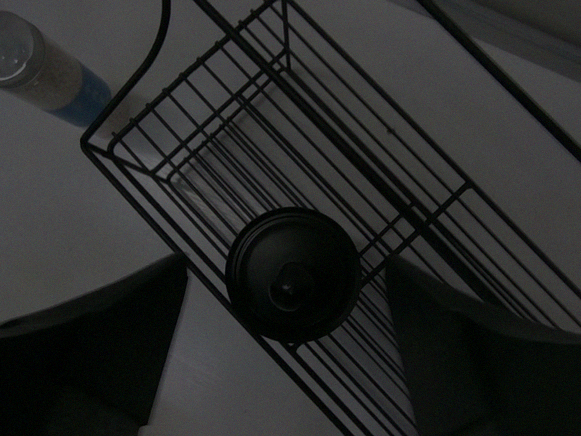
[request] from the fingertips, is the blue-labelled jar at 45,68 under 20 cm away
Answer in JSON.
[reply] {"result": false}
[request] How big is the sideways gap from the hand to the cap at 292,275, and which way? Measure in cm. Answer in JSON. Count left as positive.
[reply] {"left_cm": -0.4}
